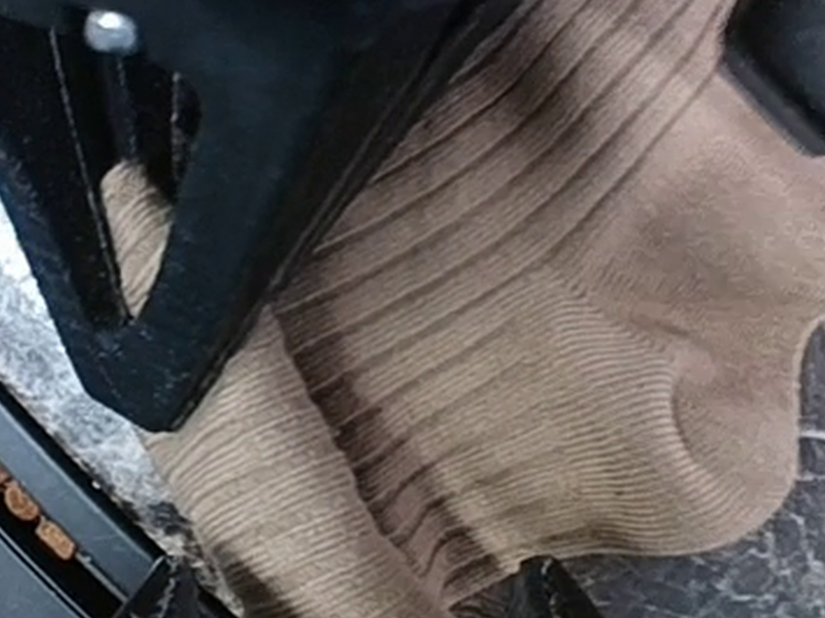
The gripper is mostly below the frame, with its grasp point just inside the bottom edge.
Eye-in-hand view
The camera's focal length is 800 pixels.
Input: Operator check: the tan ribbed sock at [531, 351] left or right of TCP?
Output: right
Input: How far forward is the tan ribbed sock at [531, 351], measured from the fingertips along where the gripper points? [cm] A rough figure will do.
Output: approximately 4 centimeters
